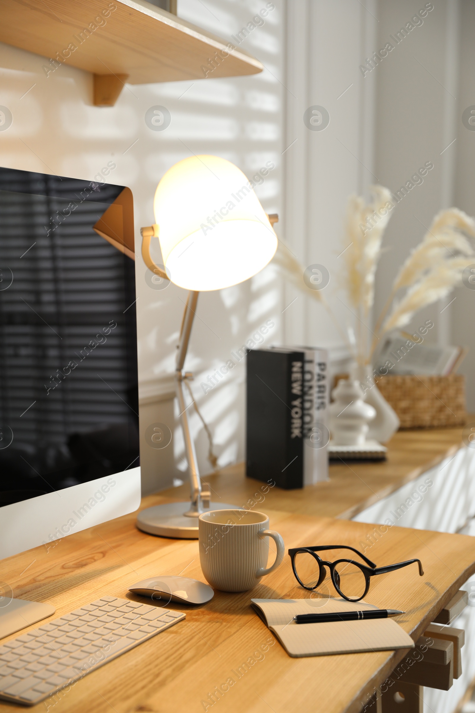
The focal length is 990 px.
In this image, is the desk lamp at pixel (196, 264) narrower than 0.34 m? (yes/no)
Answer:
Yes.
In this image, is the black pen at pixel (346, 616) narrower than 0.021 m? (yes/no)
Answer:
Yes.
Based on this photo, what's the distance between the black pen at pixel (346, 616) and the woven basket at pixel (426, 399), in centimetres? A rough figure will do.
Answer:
~120 cm
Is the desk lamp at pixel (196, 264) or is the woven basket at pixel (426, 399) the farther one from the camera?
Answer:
That's the woven basket.
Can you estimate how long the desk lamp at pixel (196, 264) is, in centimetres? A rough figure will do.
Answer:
50 cm.
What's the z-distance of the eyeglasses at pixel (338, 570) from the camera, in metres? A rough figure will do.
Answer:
The eyeglasses at pixel (338, 570) sits about 1.22 m away.
